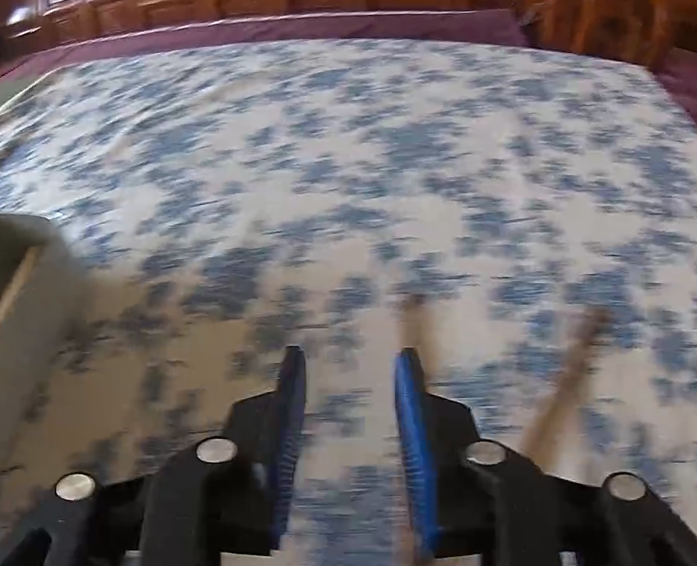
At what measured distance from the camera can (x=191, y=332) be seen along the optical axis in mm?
256

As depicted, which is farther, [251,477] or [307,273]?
[307,273]

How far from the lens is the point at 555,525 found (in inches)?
2.36

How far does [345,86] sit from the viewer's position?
1.538 feet

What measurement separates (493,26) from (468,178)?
811 mm

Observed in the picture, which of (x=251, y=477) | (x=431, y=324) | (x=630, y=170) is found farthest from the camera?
(x=630, y=170)

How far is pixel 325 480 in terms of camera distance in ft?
0.641

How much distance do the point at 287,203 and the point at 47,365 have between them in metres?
0.199

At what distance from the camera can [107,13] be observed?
118.6 cm

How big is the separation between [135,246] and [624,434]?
328 mm

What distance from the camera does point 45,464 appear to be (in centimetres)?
19.7

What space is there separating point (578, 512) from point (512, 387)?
6.23 inches

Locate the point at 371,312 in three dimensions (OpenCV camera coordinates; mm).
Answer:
(13, 17, 259)

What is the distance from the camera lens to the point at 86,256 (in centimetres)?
30.6

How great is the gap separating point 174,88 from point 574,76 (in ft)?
1.624

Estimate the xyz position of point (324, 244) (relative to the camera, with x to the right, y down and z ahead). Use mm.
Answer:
(-16, -25, 300)

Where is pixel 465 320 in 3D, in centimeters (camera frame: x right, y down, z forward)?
(6.4, 2.1, 25.1)

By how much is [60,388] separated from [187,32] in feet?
3.770

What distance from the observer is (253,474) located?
7.7cm

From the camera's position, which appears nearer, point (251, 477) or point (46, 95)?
point (251, 477)

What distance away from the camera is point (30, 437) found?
0.207m

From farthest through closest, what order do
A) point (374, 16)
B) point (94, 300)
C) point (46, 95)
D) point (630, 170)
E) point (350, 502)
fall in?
point (374, 16) → point (46, 95) → point (630, 170) → point (94, 300) → point (350, 502)

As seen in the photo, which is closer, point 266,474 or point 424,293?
point 266,474
